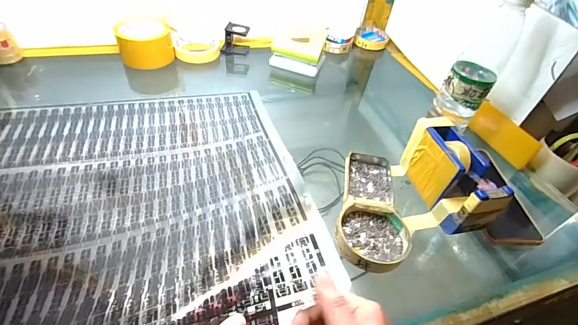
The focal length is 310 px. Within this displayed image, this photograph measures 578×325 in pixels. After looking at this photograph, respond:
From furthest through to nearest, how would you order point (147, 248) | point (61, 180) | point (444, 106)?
1. point (444, 106)
2. point (61, 180)
3. point (147, 248)

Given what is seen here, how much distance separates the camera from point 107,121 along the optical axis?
46.9 cm

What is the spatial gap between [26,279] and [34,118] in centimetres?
26.7

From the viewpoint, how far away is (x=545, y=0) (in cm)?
46.3

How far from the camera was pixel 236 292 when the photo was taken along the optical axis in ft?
0.852

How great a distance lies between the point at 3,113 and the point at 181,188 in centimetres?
31.7

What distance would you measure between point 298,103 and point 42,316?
2.252 ft

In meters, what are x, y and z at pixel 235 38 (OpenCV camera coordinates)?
(-0.119, -0.275, 0.697)

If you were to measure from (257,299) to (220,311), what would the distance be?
0.101ft

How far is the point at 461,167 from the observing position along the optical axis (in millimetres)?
362

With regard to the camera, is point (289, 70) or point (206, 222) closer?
point (206, 222)

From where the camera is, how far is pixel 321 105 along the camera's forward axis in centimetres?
87.0

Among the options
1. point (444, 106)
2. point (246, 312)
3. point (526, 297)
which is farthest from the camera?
point (444, 106)

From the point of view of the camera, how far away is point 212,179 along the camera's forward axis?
38.8 centimetres

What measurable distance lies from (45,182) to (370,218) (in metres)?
0.398

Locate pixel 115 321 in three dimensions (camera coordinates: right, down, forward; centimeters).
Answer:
(-13.9, 12.7, 25.3)

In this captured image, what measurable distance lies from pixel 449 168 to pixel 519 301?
6.24 inches

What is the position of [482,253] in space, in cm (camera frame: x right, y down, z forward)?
(34.6, 16.3, 56.3)

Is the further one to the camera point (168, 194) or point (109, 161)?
point (109, 161)

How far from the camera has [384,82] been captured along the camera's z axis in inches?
36.32

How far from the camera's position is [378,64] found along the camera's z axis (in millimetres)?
948

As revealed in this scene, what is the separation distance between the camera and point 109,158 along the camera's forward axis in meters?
0.420

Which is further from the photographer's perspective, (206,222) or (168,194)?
(168,194)
